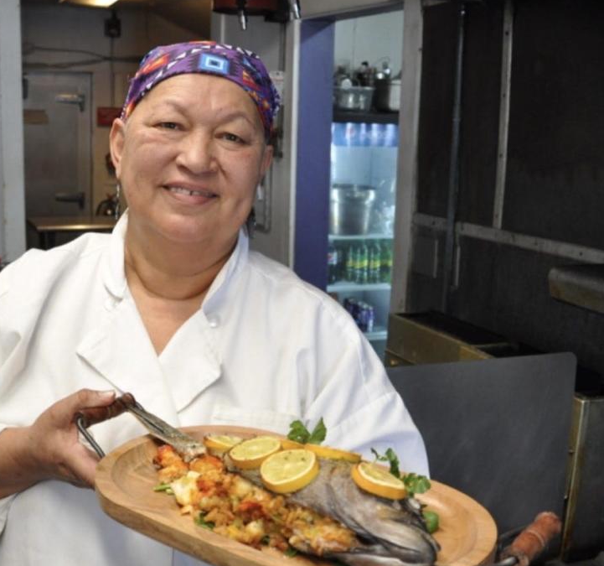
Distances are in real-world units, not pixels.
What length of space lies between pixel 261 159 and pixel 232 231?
0.42 ft

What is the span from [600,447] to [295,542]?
5.41 ft

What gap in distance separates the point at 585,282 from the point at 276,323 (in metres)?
0.57

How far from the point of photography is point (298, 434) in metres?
1.40

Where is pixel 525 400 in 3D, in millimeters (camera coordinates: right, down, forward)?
(610, 321, 2549)

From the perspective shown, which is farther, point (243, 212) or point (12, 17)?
point (12, 17)

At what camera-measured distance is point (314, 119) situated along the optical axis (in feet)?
16.6

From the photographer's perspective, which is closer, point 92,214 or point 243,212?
point 243,212

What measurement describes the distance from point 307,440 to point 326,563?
0.24 metres

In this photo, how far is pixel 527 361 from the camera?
8.26 feet

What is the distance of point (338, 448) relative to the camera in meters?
1.49

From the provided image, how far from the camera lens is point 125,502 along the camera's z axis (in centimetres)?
120

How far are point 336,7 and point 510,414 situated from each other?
8.27 feet

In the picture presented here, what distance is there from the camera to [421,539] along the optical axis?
1.16 m

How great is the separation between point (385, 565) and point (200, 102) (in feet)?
2.44

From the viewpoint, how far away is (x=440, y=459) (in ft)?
8.20

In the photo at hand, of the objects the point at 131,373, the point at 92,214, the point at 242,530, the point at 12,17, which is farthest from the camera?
the point at 92,214

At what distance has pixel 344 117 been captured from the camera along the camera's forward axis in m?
5.30

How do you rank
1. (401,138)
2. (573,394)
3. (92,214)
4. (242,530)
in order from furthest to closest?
(92,214)
(401,138)
(573,394)
(242,530)

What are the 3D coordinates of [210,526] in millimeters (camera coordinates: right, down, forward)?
(-124, 330, 1248)

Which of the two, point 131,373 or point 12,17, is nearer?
point 131,373

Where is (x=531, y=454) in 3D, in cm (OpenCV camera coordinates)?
(63, 47, 258)

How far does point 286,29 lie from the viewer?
4.99 metres
